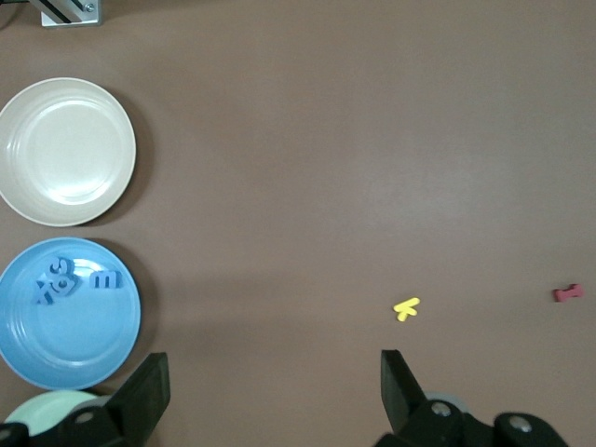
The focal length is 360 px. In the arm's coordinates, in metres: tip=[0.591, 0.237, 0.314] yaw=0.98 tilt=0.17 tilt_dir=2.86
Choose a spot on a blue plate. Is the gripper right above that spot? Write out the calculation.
Blue plate: pixel (69, 295)
Where the gripper would land: (302, 280)
Error right in the picture: about -0.319 m
Error up in the picture: about -0.019 m
Picture right, in the arm's axes = (cos(yaw), sin(yaw)) = (cos(0.98), sin(0.98)) = (0.557, 0.830)
Picture up, in the arm's axes = (-sin(yaw), cos(yaw)) = (-0.830, 0.557)
Move = error right * picture right + error up * picture up = -0.319 * (0.557, 0.830) + (-0.019) * (-0.830, 0.557) = (-0.162, -0.275) m
New position = tip + move = (0.591, 0.237) + (-0.162, -0.275) = (0.429, -0.038) m
Length of the move = sqrt((-0.162)^2 + (-0.275)^2) = 0.319 m
Lined up (within 0.02 m)? 0.319 >= 0.02, so no
